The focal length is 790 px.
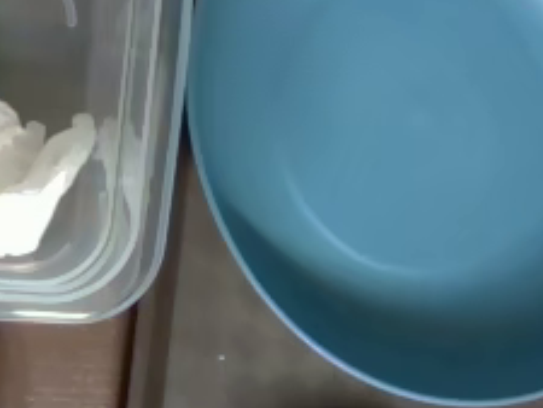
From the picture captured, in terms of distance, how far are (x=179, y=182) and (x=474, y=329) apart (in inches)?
4.84

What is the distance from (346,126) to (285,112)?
0.025 metres

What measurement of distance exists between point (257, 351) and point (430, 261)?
0.253ft

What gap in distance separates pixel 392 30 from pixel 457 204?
72mm

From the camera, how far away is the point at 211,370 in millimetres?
278

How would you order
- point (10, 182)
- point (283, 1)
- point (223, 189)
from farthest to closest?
point (283, 1) → point (223, 189) → point (10, 182)

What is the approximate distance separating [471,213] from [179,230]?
0.117 meters

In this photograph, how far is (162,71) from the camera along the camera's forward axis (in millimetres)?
271

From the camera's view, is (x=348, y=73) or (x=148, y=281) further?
(x=348, y=73)

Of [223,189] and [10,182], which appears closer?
[10,182]

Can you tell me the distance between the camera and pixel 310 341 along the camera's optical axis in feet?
0.773

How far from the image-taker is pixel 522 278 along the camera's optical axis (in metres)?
0.309

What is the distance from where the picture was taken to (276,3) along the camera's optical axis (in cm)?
28.4

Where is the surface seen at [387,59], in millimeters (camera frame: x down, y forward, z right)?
(-55, 306, 44)

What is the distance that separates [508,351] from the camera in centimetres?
28.5

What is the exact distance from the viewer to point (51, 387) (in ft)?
0.858

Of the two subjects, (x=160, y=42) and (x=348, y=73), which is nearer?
(x=160, y=42)

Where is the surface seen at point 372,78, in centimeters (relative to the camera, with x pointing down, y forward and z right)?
(-4.7, 30.3, 3.8)

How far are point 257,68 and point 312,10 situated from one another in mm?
33

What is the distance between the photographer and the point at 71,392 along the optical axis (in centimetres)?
26.3

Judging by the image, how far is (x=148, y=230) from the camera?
270 mm

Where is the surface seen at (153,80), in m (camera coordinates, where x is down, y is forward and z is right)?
(-0.042, 0.271, -0.041)

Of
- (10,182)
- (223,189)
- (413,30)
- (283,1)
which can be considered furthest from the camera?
(413,30)
